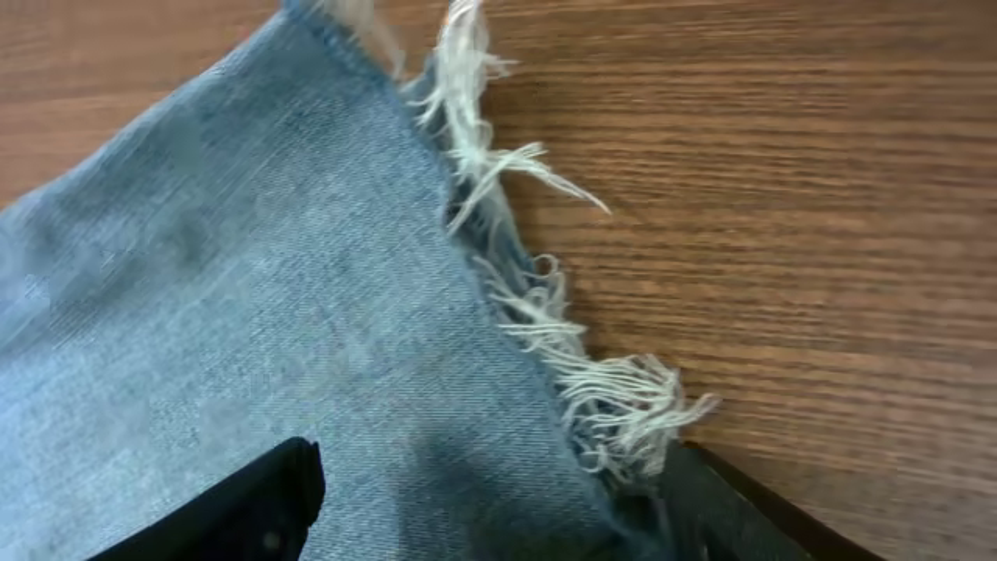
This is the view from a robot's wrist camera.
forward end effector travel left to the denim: 4.8 centimeters
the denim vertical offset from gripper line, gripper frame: Up: 0.8 centimeters
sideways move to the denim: Left: 6.7 centimeters
